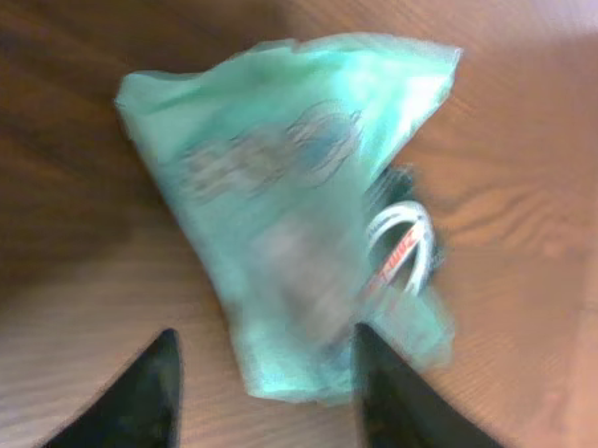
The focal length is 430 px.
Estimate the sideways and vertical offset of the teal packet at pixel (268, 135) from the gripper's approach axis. Right 0.1 inches, up 1.5 inches
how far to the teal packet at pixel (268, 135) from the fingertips Approximately 2.5 inches
